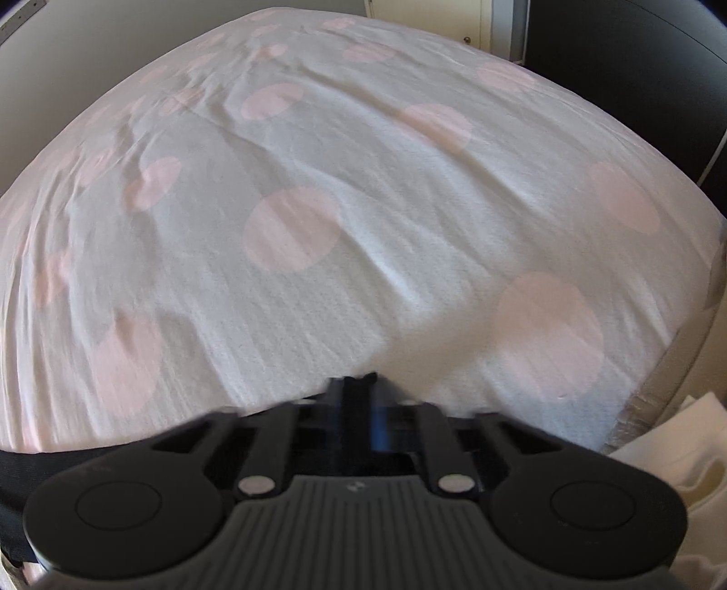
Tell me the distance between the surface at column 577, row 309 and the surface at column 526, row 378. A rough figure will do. 0.05 m
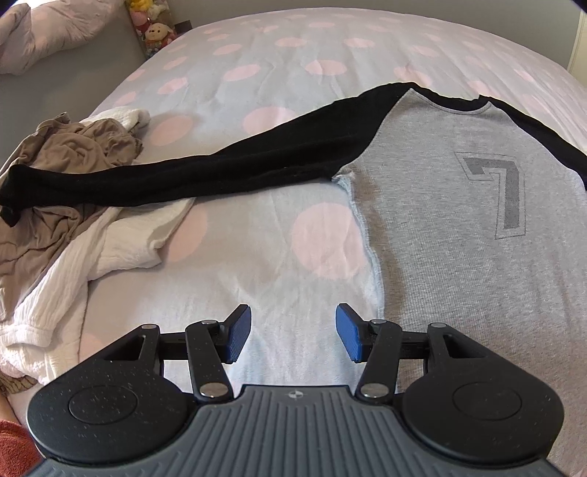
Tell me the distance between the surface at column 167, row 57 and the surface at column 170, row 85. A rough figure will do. 0.28 m
